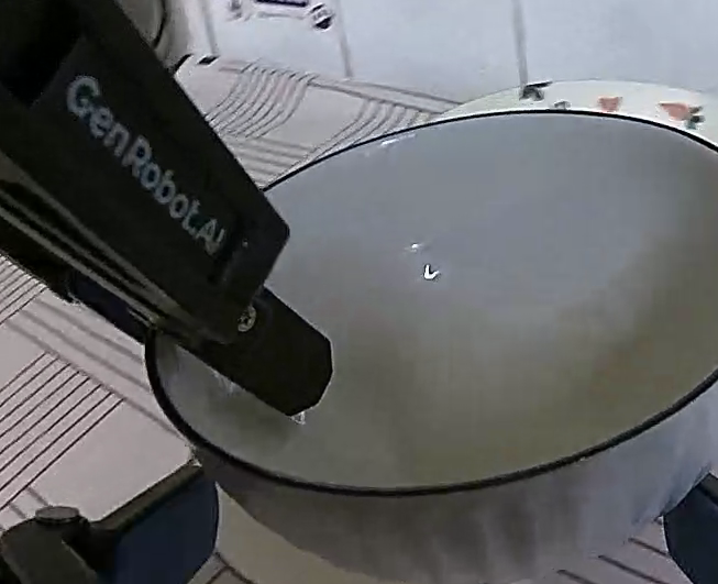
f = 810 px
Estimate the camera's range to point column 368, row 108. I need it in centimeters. 52.9 centimeters or so.
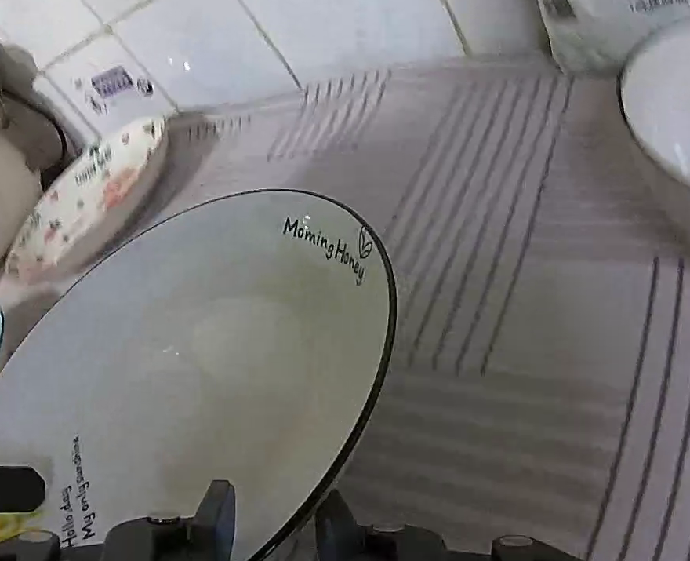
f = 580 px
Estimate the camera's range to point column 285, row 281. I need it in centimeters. 18.7 centimeters or so.
